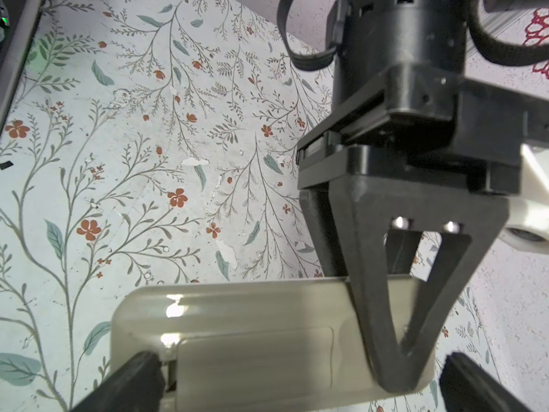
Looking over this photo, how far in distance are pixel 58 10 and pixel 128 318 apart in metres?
0.35

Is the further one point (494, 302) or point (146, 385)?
point (494, 302)

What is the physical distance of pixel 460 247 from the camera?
0.11m

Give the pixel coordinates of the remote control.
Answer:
[257, 356]

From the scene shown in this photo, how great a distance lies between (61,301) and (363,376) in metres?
0.22

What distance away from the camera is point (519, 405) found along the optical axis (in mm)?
66

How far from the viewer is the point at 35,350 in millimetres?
213

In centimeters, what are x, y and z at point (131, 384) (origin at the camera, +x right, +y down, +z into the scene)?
(-3.8, 4.5, 8.4)

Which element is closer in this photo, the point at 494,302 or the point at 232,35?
the point at 232,35

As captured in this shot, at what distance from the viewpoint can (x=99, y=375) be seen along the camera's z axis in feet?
0.74

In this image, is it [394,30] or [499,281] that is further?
[499,281]

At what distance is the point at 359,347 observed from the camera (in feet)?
0.38

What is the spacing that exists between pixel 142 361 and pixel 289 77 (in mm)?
475

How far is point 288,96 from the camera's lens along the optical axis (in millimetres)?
472

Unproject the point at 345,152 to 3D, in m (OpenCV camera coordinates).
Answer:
(0.026, -0.018, 0.106)

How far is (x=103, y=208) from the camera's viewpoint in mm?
267

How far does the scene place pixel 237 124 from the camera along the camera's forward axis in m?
0.39

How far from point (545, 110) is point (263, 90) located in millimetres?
389
